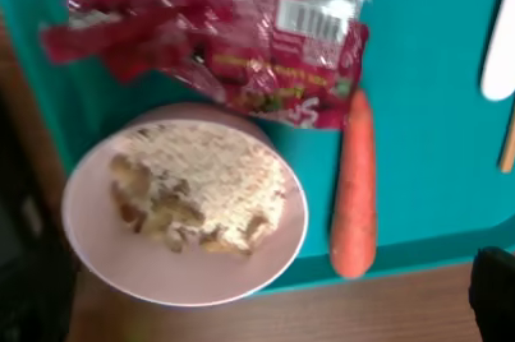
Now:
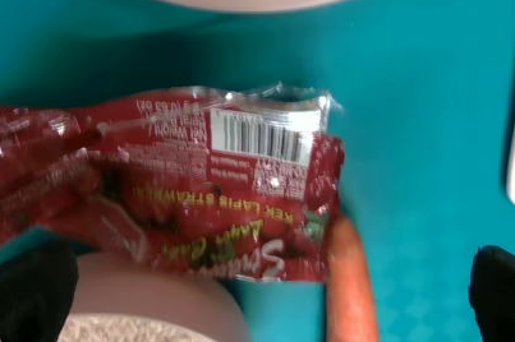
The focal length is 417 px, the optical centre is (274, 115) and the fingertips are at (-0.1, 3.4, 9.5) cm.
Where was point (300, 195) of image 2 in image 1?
[334, 66]
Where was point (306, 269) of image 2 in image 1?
[333, 119]
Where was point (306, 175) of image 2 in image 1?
[340, 51]
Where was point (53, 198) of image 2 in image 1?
[165, 52]
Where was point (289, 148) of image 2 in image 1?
[330, 30]
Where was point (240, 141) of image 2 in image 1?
[297, 22]
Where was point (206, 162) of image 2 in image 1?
[270, 37]
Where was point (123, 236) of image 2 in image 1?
[209, 85]
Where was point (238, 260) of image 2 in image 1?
[285, 111]
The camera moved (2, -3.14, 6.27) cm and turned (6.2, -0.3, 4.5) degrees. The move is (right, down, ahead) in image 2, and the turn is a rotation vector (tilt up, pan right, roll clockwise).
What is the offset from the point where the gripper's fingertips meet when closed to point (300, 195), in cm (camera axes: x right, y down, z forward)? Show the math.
Same point in image 1: (334, 66)
Lens distortion: small
With the camera's turn undone = (334, 66) rotated by (-6.2, 0.3, -4.5) degrees = (334, 107)
Shift in y = 107 - 195 = -88 px
Pixels from centre = 107 - 115 = -8 px
Depth = (focal length · move down - pixels from centre · move ahead) / shift = (417 · (-3.14) - (-8) · 6.27) / (-88) = (-1309.38 - (-50.16)) / (-88) = -1259.22 / (-88) = 14.3 cm
Right of the camera = (x - centre x) · depth / focal length = (300 - 274) · 14.3 / 417 = 0.9 cm
Down from the camera = (y - centre y) · depth / focal length = (195 - 115) · 14.3 / 417 = 2.7 cm
From the fingertips = (right, down, depth) - fingertips = (0.9, 2.7, 14.3) - (-0.1, 3.4, 9.5) = (1.0, -0.7, 4.8) cm
Is that point where the fingertips would close? no
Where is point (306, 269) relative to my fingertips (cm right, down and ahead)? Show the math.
Same point in image 1: (333, 119)
Lens distortion: small
With the camera's turn undone = (333, 119) rotated by (-6.2, 0.3, -4.5) degrees = (338, 160)
Shift in y = 160 - 269 = -109 px
Pixels from centre = 160 - 115 = 45 px
Depth = (focal length · move down - pixels from centre · move ahead) / shift = (417 · (-3.14) - 45 · 6.27) / (-109) = (-1309.38 - 282.15) / (-109) = -1591.53 / (-109) = 14.6 cm
Right of the camera = (x - centre x) · depth / focal length = (306 - 274) · 14.6 / 417 = 1.1 cm
Down from the camera = (y - centre y) · depth / focal length = (269 - 115) · 14.6 / 417 = 5.4 cm
From the fingertips = (right, down, depth) - fingertips = (1.1, 5.4, 14.6) - (-0.1, 3.4, 9.5) = (1.2, 2.0, 5.1) cm
Is that point where the fingertips would close? no
